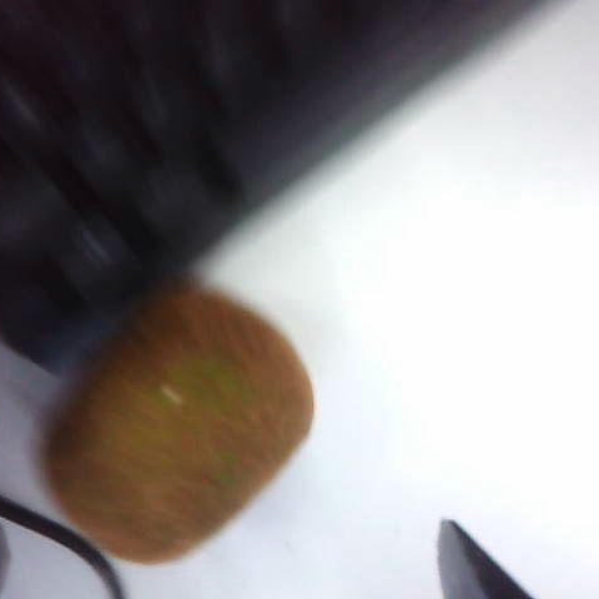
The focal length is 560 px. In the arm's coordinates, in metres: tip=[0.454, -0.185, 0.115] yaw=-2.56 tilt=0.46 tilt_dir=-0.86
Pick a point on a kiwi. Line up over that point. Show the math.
Kiwi: at (181, 418)
Spot straight below the gripper: (241, 460)
Gap right in the image: about -0.013 m
Gap up in the image: about 0.010 m
Image right, in the arm's axes = (cos(yaw), sin(yaw)) = (cos(-2.56), sin(-2.56)) = (-0.836, -0.549)
Image up, in the arm's axes = (-sin(yaw), cos(yaw)) = (0.549, -0.836)
Move = gap right * image right + gap up * image up = -0.013 * (-0.836, -0.549) + 0.010 * (0.549, -0.836) = (0.016, -0.001) m
New position = tip + move = (0.454, -0.185) + (0.016, -0.001) = (0.470, -0.186) m
Distance to move = sqrt(0.016^2 + (-0.001)^2) = 0.016 m
Lined up before moving (within 0.02 m)? 0.016 < 0.02, so yes
